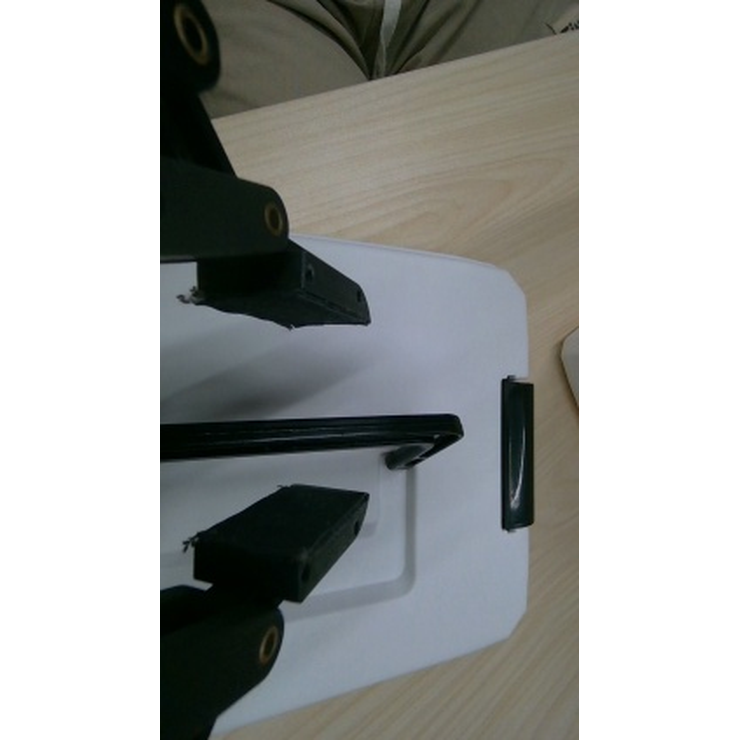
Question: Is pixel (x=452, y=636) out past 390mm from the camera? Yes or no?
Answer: no

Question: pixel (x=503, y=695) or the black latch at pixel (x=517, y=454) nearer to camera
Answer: black latch at pixel (x=517, y=454)

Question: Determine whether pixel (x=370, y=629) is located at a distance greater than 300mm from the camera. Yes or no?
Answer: no

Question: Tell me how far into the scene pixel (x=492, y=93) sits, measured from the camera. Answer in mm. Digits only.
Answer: 210

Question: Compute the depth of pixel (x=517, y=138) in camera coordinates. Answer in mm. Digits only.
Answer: 215

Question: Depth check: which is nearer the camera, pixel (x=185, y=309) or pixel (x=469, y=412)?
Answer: pixel (x=185, y=309)

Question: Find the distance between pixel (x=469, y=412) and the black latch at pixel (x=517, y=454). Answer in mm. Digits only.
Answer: 29

